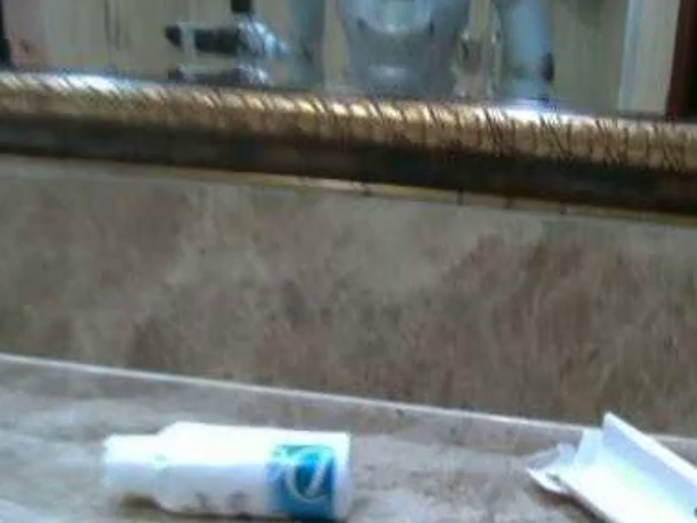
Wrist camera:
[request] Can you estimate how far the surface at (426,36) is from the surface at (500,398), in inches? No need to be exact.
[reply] 33 inches.
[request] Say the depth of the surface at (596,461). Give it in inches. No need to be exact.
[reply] 14 inches.
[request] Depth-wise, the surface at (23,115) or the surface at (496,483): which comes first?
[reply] The surface at (496,483).
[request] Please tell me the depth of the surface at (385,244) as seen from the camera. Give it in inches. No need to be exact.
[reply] 18 inches.
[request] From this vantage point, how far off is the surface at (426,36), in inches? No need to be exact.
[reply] 47 inches.
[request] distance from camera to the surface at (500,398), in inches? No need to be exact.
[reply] 18 inches.
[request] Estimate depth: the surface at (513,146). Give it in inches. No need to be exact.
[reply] 17 inches.
